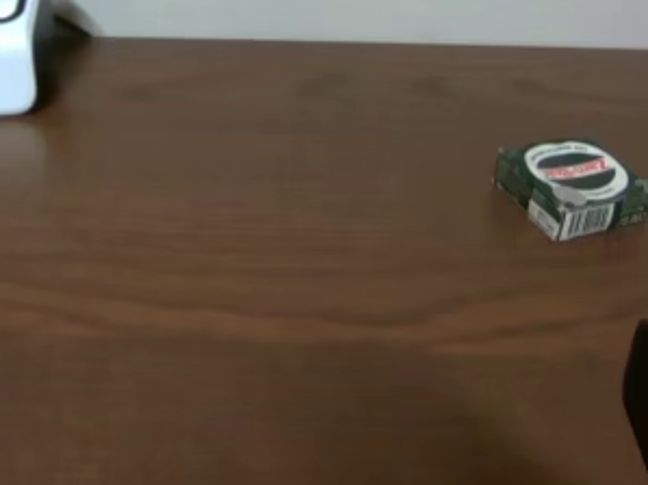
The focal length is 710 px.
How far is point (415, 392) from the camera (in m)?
0.297
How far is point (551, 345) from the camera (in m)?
0.318
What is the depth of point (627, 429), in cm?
8.9
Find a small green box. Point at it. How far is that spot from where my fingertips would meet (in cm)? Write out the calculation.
Where the fingertips would meet: pixel (245, 404), depth ≈ 9.5 cm
Small green box: pixel (564, 178), depth ≈ 38.8 cm
Ahead = object depth - fingertip depth = 38.8 - 9.5 = 29.3 cm
Right of the fingertips ≈ 17.6 cm
Down from the fingertips ≈ -1.7 cm
Distance = sqrt(ahead^2 + right^2 + down^2) = sqrt(29.3^2 + 17.6^2 + (-1.7)^2) = 34.2 cm
